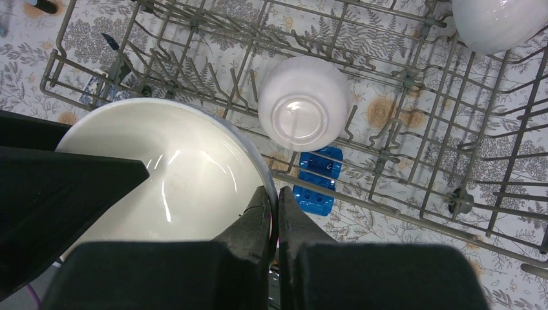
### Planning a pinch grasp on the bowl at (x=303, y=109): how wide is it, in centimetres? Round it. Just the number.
10

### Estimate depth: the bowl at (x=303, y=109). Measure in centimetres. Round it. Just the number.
29

